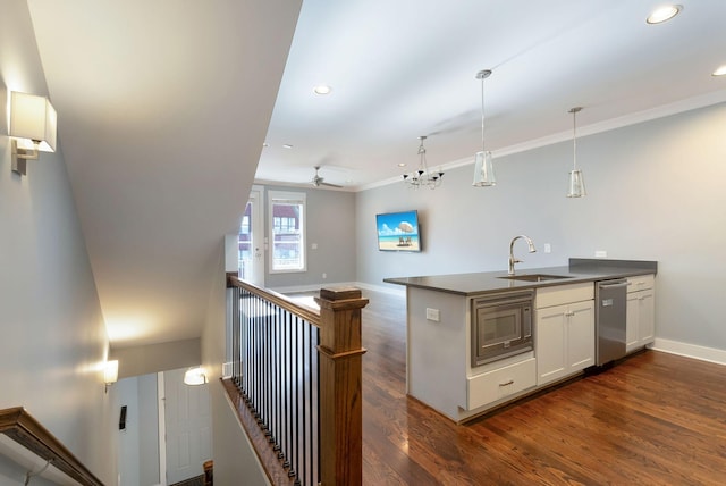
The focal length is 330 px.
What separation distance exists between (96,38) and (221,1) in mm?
615

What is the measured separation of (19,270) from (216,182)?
4.33 feet

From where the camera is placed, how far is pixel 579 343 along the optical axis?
114 inches

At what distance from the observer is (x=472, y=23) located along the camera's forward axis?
214 cm

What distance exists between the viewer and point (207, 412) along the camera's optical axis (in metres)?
6.16

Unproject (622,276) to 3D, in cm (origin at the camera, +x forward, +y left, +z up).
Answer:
(325, -257, -33)

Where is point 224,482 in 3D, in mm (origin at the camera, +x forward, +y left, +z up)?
(3271, 1389, -2387)

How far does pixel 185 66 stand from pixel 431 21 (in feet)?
4.96

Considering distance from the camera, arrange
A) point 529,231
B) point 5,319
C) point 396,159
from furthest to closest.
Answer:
point 396,159, point 529,231, point 5,319

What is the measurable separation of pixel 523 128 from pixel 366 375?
11.6ft

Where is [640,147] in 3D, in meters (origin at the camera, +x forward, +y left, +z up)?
(3.75, -3.17, 1.10)

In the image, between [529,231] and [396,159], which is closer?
[529,231]

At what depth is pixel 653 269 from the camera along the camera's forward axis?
3.67 meters

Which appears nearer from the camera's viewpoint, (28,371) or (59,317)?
(28,371)

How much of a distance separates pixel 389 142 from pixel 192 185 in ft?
9.56

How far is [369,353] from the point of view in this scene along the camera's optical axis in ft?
12.1

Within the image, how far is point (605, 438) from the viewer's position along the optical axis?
2049mm

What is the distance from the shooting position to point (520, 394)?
2.57 meters

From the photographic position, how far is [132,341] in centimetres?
447

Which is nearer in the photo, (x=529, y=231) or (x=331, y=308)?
(x=331, y=308)

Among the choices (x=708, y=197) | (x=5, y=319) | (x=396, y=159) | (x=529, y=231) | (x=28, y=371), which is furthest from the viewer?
(x=396, y=159)

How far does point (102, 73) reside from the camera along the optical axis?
65.8 inches

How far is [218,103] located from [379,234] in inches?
226
